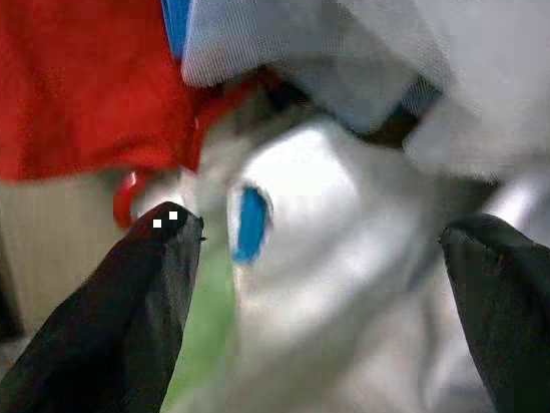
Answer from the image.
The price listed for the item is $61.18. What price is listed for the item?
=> $61.18
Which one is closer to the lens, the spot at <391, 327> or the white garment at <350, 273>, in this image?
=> the spot at <391, 327>
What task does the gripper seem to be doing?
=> It seems to be reaching down to pick up an item from a pile of fabric and shiny material.
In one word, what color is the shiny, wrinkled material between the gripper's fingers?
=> Silver
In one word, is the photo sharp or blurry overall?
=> Blurry
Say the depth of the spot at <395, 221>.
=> around 18.4 centimeters
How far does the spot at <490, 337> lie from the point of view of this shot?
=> around 7.9 centimeters
